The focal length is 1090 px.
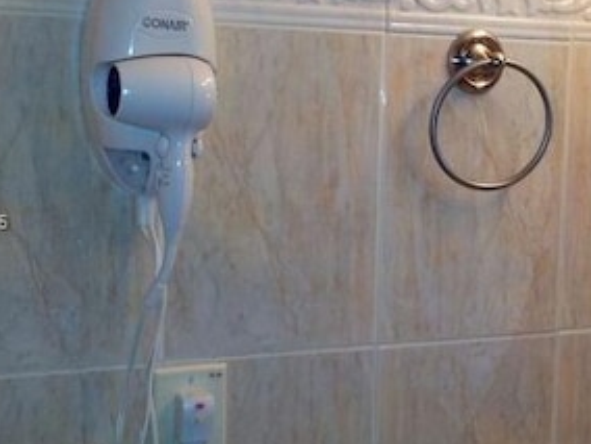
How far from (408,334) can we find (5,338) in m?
0.49

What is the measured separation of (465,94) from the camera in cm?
139

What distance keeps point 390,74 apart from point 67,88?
1.28 feet

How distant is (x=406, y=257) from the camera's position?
1.39 meters

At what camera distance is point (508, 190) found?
4.70 ft

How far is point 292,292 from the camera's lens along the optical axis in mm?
1344

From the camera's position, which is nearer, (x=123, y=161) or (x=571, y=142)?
(x=123, y=161)

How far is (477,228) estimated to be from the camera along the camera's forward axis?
1423 mm

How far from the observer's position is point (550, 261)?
1469mm

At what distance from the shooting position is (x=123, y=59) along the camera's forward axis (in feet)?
3.73

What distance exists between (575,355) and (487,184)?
0.30 meters

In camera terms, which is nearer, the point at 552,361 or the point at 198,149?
the point at 198,149

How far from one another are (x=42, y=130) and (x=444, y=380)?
60cm

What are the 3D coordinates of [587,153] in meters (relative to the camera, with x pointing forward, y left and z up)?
(1.47, -0.40, 0.09)

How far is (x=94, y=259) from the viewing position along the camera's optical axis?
49.4 inches

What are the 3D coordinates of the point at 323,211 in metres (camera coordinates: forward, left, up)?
(1.34, -0.04, 0.01)

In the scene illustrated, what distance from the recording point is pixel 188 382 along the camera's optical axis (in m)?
1.30

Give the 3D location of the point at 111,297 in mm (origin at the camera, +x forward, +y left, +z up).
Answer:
(1265, 207, -85)

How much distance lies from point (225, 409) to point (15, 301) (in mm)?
278

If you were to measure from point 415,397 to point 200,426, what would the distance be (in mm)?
294
